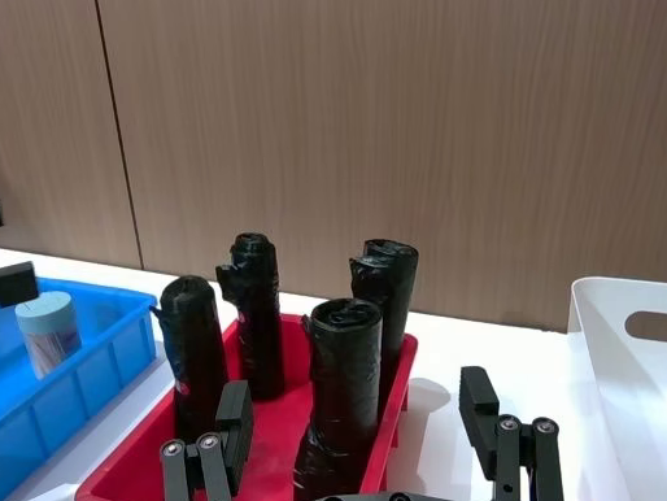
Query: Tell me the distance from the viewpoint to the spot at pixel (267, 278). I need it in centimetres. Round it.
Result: 45
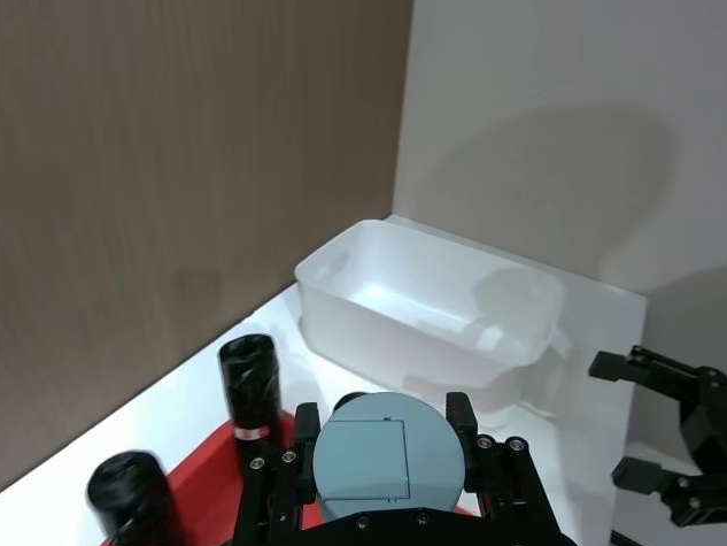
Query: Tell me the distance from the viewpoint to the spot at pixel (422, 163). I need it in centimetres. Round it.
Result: 88
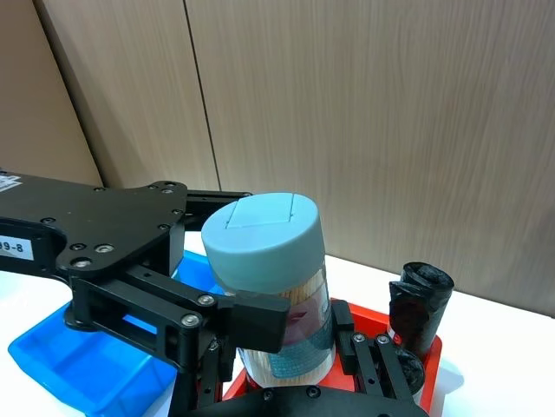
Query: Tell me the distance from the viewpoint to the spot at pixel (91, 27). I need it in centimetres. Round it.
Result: 67
